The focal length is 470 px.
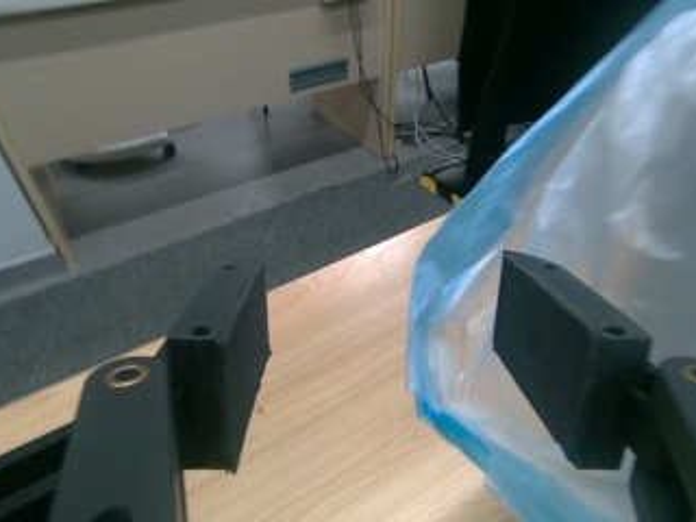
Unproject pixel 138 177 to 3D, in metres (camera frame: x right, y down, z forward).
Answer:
(-0.787, -0.313, 1.737)

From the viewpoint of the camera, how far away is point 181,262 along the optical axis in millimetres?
1371

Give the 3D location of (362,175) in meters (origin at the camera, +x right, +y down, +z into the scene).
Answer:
(0.049, -0.313, 1.727)

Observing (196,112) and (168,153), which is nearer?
(196,112)

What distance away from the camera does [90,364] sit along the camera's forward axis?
1.097m

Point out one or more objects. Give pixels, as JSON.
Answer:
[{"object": "bag", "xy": [655, 185]}]

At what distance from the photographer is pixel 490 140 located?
61.43 inches

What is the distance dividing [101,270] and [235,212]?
17.65 inches

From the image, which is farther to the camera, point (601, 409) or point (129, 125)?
point (129, 125)

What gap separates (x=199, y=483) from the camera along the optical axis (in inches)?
11.87

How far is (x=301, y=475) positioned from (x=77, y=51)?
119.7cm

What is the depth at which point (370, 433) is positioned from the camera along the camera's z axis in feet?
1.078

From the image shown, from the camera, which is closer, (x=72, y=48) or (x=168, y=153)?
(x=72, y=48)

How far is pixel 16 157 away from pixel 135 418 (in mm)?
1386

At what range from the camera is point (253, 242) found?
143.7cm

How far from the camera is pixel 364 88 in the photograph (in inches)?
64.81

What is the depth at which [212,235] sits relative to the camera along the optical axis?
145.9 cm

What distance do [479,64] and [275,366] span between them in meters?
1.351
